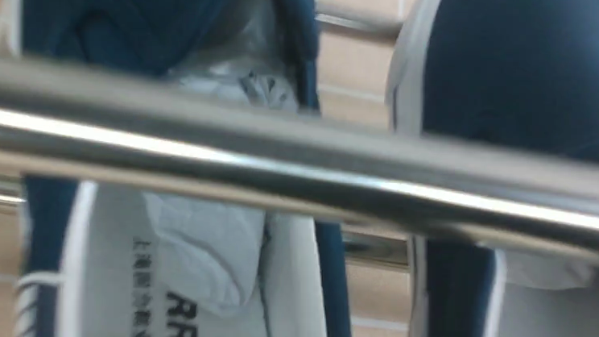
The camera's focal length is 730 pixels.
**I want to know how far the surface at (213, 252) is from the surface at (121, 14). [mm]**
Roughly 64 mm.

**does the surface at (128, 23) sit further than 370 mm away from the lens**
No.

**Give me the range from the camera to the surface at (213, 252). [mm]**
Roughly 177 mm.

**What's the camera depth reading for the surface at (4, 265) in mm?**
Roughly 280 mm.

